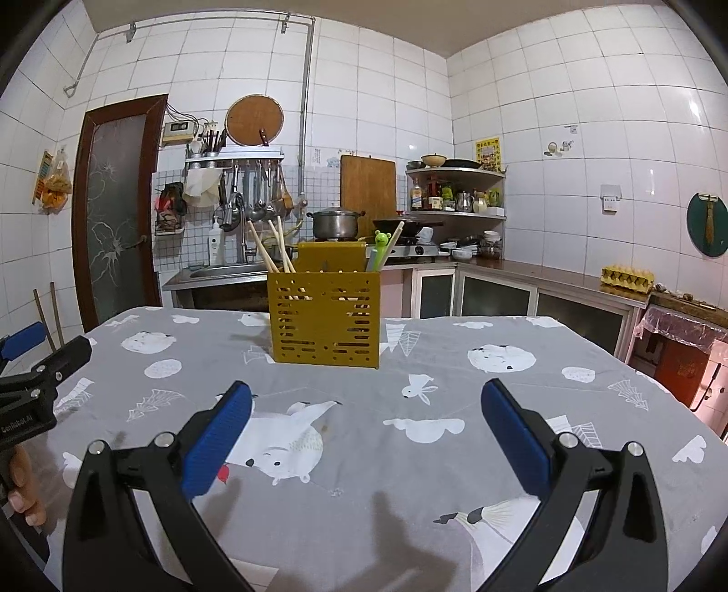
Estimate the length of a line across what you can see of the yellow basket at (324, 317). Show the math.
Physical span ≈ 15.0 cm
Edge pixels: (270, 320), (379, 320)
Span in the image = 379 - 270 = 109 px
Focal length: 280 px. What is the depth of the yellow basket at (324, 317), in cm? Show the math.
Depth = focal length * physical span / span in the image = 280 * 15.0 / 109 = 38.5 cm
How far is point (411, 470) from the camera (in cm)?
19.4
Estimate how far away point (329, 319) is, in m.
0.37
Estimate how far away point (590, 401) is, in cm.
24.3
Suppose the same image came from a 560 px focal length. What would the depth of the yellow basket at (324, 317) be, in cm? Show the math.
Depth = focal length * physical span / span in the image = 560 * 15.0 / 109 = 77.1 cm
